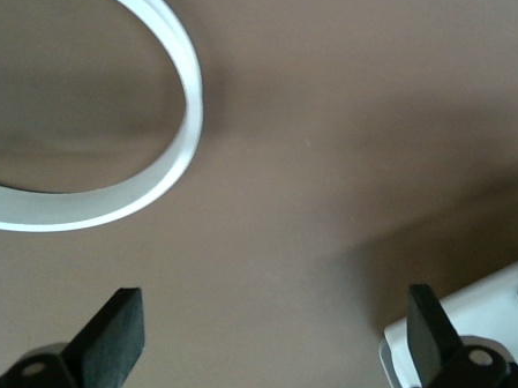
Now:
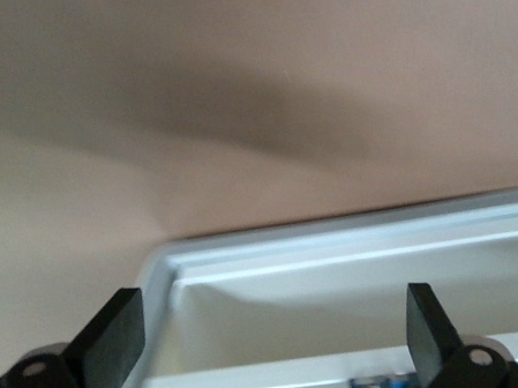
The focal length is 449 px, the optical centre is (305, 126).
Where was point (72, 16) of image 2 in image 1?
[347, 246]
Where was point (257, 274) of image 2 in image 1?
hidden
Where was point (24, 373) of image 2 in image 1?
on the gripper
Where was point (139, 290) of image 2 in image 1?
on the gripper
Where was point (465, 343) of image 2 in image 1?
on the gripper
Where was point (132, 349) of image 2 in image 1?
on the gripper
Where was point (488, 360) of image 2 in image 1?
on the gripper
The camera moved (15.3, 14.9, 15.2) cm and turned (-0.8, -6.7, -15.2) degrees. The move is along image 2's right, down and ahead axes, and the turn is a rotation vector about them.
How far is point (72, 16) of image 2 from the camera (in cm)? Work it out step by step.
Same point in image 1: (347, 246)
Lens distortion: small
Corrected for the turn = (347, 246) rotated by (0.8, 6.7, 15.2) degrees = (367, 255)
Parallax in x = 367 - 72 = 295 px
Pixels from centre = 367 - 305 = 62 px
Depth = (focal length · move right - pixels from centre · move ahead) / parallax = (449 · 15.3 - 62 · 15.2) / 295 = (6869.7 - 942.4) / 295 = 5927.3 / 295 = 20.1 cm
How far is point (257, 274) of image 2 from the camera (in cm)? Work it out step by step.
Same point in image 1: hidden, so can't triangulate
Estimated depth ≈ 25.2 cm
